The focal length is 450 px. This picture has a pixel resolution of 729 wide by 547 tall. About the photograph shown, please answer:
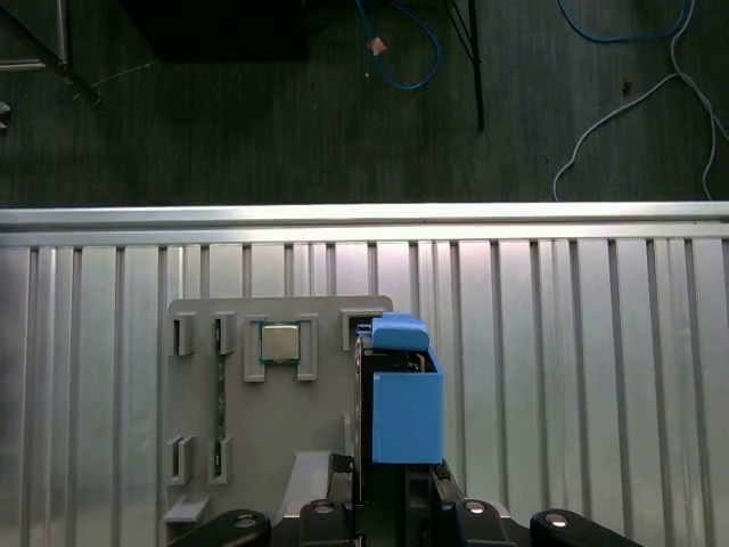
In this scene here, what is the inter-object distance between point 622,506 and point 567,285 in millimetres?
215

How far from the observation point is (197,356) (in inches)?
16.04

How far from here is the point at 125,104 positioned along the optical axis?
1.257m

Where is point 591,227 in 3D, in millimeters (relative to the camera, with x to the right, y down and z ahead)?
(225, -51, 443)

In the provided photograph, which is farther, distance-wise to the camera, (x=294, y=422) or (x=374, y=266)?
(x=374, y=266)

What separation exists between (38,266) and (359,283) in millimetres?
299

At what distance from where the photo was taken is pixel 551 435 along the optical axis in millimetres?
425

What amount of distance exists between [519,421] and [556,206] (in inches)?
8.30

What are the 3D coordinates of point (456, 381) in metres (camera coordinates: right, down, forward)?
(0.087, 0.097, 0.426)

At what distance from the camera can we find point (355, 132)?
1.281 meters

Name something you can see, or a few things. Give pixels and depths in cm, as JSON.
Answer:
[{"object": "disk", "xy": [406, 409], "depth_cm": 12.1}, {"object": "grey fixture tray", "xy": [205, 400], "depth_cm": 40.5}, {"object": "slatted metal table", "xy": [571, 376], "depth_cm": 43.1}]

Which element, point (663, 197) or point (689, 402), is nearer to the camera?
point (689, 402)

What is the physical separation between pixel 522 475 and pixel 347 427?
172mm

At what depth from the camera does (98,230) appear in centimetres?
42.2

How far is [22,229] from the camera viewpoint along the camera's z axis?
0.416 metres

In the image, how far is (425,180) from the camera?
1280 mm

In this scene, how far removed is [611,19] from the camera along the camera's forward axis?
1.361 meters

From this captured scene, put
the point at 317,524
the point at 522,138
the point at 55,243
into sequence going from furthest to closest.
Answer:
the point at 522,138 → the point at 55,243 → the point at 317,524
